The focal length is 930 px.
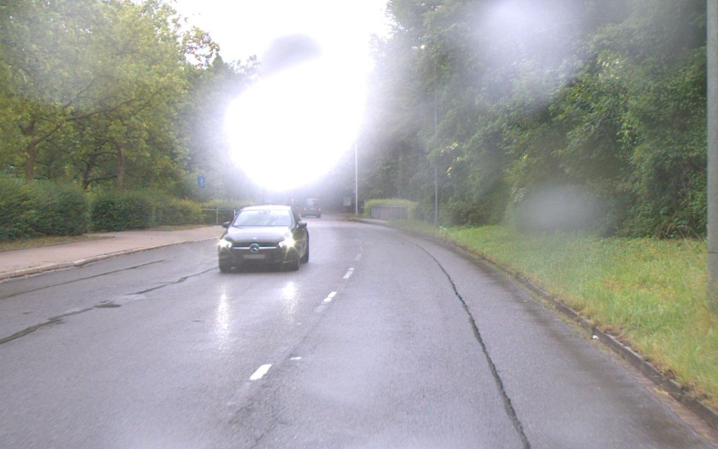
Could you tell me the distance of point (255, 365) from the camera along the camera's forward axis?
859cm

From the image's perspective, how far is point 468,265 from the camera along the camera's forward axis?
22039mm

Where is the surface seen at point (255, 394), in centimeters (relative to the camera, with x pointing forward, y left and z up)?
(739, 80, -126)

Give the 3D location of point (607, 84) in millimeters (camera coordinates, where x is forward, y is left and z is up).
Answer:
(25546, -6947, 3724)

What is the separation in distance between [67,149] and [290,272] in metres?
30.0

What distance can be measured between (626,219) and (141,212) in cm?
2901

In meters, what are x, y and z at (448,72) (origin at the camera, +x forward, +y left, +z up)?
(41.75, -4.05, 6.54)

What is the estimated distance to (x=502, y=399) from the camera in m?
7.22

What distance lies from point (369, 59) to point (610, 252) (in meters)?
39.3

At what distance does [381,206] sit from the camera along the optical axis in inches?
2907

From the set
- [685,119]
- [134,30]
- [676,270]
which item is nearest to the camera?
[676,270]

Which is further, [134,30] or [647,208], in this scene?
[134,30]

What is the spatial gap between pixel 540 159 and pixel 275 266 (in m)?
11.0

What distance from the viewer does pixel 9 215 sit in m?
32.3

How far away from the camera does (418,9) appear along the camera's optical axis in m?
50.0

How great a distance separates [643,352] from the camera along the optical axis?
8961mm

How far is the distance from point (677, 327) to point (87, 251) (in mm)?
23809

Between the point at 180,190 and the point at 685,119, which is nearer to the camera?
the point at 685,119

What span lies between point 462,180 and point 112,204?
17.2 m

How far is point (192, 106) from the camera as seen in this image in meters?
46.6

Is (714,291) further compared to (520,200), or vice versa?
(520,200)

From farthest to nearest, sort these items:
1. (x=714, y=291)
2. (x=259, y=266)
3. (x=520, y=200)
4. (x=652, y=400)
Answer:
1. (x=520, y=200)
2. (x=259, y=266)
3. (x=714, y=291)
4. (x=652, y=400)

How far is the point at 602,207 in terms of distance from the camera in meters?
27.7
